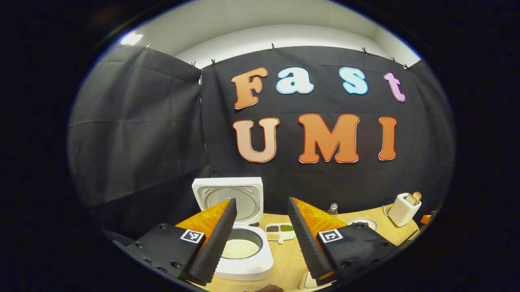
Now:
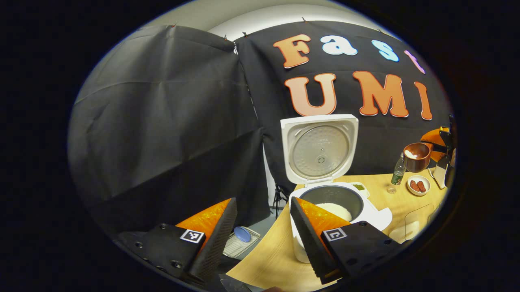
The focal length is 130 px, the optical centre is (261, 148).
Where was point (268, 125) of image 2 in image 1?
[216, 163]
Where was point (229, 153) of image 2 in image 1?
[175, 187]
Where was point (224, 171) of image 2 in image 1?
[170, 202]
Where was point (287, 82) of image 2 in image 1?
[234, 125]
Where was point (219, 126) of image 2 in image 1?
[167, 164]
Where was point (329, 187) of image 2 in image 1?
[243, 229]
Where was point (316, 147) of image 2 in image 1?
hidden
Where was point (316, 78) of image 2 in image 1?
[260, 122]
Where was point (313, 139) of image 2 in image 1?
[219, 197]
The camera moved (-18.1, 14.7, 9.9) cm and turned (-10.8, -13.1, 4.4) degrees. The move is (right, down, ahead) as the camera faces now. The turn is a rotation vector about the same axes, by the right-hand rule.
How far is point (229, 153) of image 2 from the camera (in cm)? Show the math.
Match in image 1: (175, 187)
Lens distortion: too large to triangulate
Depth by eye: about 72.0 cm
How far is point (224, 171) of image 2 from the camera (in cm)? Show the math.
Match in image 1: (170, 202)
Lens distortion: too large to triangulate
Depth by eye: about 68.4 cm
